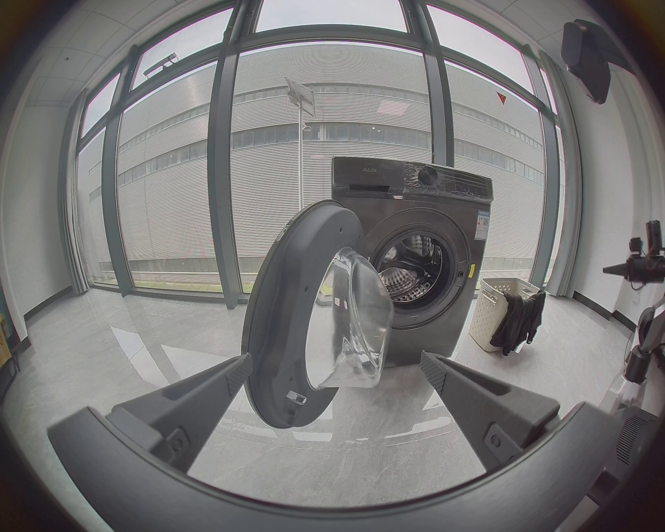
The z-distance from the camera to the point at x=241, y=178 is 110 centimeters.
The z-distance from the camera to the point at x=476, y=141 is 95 centimeters.
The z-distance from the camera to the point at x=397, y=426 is 48 centimeters.
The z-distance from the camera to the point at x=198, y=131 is 91 centimeters.
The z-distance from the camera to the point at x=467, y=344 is 83 centimeters.
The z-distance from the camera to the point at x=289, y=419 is 21 centimeters.
